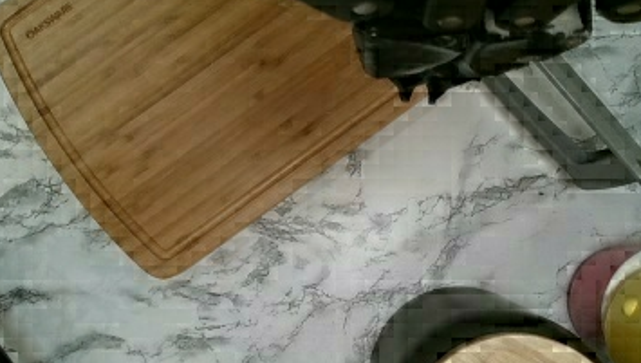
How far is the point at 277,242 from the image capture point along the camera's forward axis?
508mm

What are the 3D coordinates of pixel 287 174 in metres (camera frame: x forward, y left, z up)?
(0.492, 0.029, 0.006)

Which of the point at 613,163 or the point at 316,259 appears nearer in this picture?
the point at 613,163

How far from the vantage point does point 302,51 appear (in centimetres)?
50.1

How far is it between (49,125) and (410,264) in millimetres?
350

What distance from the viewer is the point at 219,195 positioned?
49.4 centimetres

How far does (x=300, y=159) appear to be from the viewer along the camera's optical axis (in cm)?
49.5

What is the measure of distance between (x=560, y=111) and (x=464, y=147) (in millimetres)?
93

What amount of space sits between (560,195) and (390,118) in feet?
0.555

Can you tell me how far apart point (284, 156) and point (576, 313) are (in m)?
0.289

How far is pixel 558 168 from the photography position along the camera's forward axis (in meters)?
0.505

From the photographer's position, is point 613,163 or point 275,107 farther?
point 275,107

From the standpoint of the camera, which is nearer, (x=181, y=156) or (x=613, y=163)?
(x=613, y=163)

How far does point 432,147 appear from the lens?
1.673 ft

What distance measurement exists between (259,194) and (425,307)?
0.173m

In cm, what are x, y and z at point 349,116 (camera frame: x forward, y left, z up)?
(49.4, -2.6, 5.8)

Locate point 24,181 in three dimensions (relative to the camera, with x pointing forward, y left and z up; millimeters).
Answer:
(515, 272, 0)

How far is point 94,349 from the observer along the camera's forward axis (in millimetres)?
507

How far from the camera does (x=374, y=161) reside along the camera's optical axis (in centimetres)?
51.1

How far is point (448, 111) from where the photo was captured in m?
0.511

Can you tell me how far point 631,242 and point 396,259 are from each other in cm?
21.0
